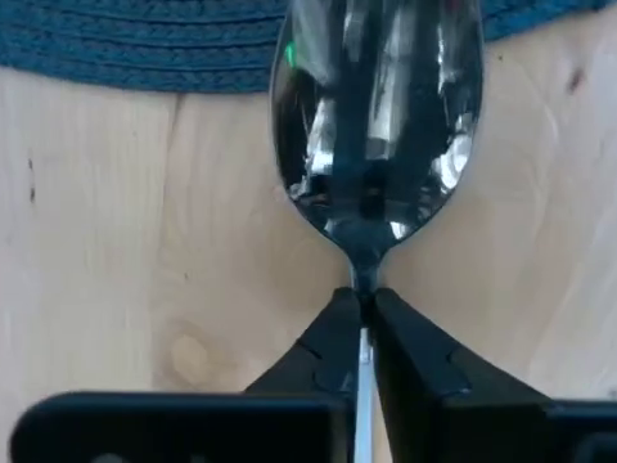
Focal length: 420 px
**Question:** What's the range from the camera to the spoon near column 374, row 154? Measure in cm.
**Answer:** Maybe 8.6 centimetres.

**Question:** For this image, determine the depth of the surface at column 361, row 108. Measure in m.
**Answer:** The depth is 0.084 metres.

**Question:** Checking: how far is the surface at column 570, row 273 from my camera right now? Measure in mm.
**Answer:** The surface at column 570, row 273 sits about 90 millimetres away.

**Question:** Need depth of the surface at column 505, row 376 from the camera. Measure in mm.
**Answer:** 61 millimetres, roughly.

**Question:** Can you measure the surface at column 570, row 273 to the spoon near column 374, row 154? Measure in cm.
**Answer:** Looks like 5.0 centimetres.

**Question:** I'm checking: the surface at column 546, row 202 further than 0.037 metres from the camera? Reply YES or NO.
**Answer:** YES

